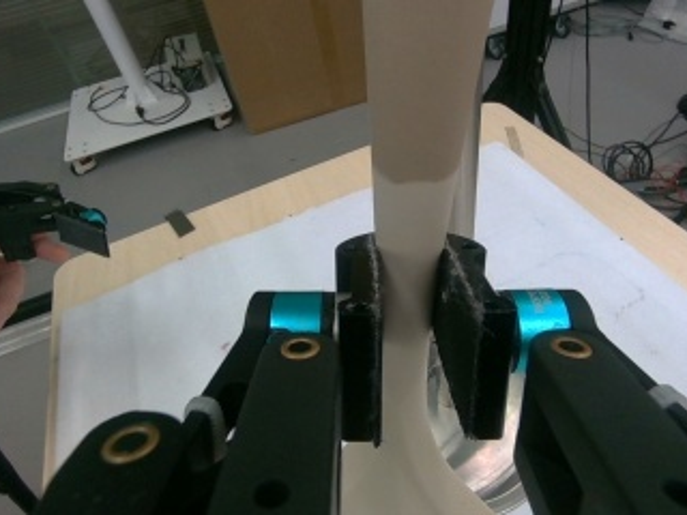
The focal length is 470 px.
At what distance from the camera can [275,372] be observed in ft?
0.20

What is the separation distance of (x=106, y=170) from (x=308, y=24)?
1.01 metres

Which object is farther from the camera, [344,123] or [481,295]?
[344,123]

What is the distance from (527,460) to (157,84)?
247.1cm

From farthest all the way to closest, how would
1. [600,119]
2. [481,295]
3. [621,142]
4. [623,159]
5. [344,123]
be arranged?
[344,123], [600,119], [621,142], [623,159], [481,295]

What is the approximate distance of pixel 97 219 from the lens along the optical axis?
32.3cm

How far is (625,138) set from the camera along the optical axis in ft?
5.13

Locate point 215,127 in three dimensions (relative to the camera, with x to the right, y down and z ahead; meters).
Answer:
(-0.553, -0.564, 2.042)

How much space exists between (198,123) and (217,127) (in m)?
0.14

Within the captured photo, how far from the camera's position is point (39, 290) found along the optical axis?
4.934 feet

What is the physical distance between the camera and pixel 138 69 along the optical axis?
6.732 ft

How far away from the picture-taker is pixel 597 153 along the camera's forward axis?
60.41 inches

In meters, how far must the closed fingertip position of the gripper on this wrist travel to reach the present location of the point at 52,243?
0.32

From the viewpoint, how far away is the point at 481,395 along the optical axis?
7.8 cm

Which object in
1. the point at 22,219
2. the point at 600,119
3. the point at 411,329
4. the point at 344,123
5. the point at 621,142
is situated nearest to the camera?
the point at 411,329

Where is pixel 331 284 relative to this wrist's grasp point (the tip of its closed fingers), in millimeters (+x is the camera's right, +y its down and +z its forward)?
(-23, 19, 321)

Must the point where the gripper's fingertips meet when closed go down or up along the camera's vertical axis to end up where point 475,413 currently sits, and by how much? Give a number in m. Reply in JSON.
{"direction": "down", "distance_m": 0.020}

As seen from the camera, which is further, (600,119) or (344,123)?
(344,123)

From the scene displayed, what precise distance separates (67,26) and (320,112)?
1.27m

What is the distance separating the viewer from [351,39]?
184.1 cm

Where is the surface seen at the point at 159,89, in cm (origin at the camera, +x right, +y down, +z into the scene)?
(-85.5, -78.7, 219.8)

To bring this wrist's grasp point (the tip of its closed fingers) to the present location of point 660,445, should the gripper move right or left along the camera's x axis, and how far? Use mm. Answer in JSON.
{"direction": "right", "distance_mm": 22}

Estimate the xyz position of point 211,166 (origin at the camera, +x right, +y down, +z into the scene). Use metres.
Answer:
(-0.518, -0.359, 1.853)

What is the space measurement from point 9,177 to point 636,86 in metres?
2.60

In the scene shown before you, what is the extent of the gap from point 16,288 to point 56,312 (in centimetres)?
14.5

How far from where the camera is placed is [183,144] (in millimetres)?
1995
